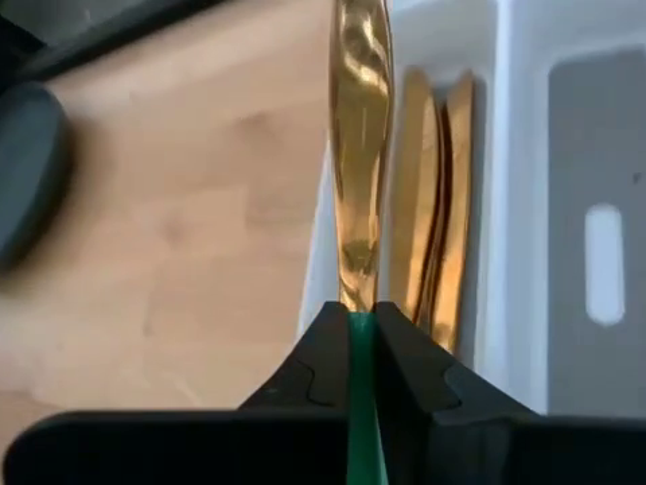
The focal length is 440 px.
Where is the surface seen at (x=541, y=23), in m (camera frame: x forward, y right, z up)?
(0.187, 0.093, 0.093)

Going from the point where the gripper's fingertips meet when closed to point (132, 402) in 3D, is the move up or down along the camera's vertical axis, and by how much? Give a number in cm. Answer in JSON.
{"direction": "down", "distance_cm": 7.5}

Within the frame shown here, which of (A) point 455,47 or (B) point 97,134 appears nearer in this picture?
(A) point 455,47

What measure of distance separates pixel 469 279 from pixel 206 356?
144 mm

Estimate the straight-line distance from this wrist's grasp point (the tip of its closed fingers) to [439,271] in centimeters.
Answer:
7.9

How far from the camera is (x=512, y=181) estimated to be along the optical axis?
17.9cm

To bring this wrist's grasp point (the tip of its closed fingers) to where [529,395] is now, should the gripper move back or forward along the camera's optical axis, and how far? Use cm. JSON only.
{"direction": "forward", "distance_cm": 4.4}

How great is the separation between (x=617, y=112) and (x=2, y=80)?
1.918 feet

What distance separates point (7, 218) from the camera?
38.9 centimetres

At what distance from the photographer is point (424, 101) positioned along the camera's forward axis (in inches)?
7.94

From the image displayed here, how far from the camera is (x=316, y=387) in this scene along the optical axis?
0.06m

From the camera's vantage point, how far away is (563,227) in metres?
0.17

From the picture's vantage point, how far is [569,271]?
160 millimetres

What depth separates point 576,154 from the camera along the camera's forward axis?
0.17 m

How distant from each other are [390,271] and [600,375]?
0.08 m

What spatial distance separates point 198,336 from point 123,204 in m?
0.14

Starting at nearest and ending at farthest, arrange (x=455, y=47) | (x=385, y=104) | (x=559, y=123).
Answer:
(x=385, y=104)
(x=559, y=123)
(x=455, y=47)

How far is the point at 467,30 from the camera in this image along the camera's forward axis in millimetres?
206

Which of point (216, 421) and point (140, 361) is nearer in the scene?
point (216, 421)

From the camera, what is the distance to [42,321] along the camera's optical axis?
328mm

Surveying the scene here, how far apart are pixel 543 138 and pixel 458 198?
4.1cm

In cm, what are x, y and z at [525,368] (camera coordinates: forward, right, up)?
(15.7, 7.3, -4.5)

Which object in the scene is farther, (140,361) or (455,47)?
(140,361)

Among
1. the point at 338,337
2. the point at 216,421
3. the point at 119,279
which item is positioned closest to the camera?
the point at 216,421

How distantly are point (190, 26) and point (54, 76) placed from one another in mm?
191

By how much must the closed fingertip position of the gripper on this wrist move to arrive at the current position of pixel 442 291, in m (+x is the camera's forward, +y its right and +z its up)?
(0.065, 0.038, -0.001)

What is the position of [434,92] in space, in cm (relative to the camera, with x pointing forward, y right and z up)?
(20.4, 5.2, 7.0)
